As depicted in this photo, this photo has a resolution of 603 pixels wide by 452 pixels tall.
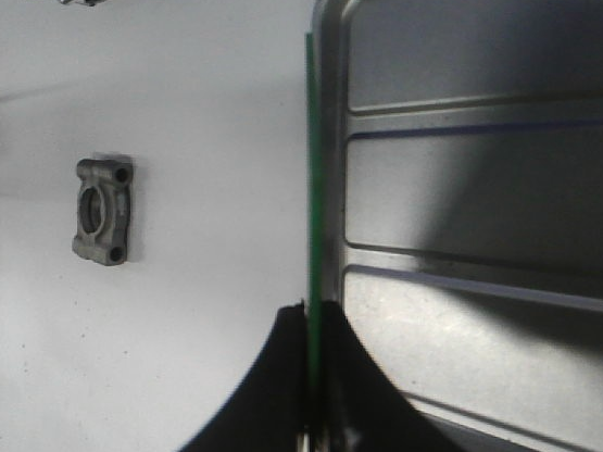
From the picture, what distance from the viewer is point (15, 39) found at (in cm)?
37.2

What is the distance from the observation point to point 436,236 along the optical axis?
0.164m

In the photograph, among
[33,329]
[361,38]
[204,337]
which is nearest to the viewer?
[361,38]

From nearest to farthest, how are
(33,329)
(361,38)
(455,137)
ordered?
(455,137) < (361,38) < (33,329)

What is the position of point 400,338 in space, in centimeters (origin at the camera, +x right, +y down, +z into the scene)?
(3.3, 3.7, 17.8)

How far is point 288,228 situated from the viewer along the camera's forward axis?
210 millimetres

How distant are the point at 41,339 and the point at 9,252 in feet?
0.254

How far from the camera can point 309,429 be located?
0.329 ft

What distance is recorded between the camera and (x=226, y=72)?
8.96 inches

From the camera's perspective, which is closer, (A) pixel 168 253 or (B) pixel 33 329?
(A) pixel 168 253

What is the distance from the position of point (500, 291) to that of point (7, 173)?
376 millimetres

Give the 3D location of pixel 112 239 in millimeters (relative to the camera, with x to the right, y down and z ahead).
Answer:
(-100, 7, 285)

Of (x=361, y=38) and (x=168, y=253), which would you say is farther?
(x=168, y=253)

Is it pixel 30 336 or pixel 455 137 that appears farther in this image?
pixel 30 336

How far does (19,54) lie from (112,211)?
0.559 feet

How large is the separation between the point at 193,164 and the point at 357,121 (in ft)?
0.319

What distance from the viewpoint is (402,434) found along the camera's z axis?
0.070 metres

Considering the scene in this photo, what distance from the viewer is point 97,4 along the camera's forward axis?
0.297m

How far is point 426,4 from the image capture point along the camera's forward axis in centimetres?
16.1

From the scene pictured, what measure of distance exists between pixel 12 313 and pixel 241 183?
11.03 inches

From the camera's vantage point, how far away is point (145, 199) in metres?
0.279

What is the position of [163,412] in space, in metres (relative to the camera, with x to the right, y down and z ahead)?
(-0.071, 0.095, 0.280)
